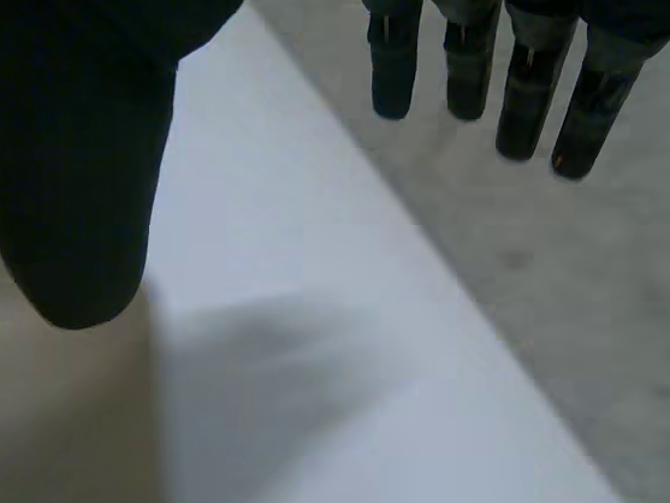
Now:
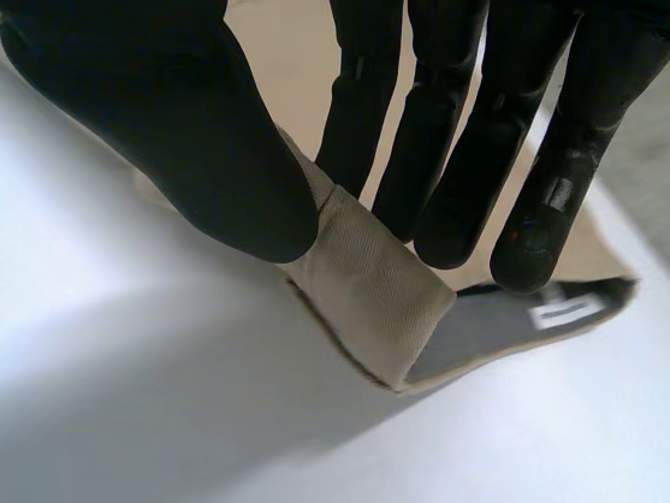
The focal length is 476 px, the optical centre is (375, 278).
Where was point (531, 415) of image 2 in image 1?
out of view
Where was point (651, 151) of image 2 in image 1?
[521, 258]
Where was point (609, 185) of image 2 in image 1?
[481, 293]
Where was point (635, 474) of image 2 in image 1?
out of view
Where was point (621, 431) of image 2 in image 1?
out of view
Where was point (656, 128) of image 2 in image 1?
[524, 234]
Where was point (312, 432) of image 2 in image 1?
out of view
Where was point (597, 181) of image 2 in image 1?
[468, 288]
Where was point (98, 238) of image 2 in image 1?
out of view
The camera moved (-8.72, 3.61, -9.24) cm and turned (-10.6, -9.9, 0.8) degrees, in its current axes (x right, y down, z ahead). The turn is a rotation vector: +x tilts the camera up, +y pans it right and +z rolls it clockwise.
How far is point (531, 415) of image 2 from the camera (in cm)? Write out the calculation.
In image 1: out of view, so can't triangulate
Depth ~ 28.8 cm
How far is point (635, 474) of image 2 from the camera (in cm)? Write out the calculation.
In image 1: out of view, so can't triangulate
Depth ~ 32.4 cm
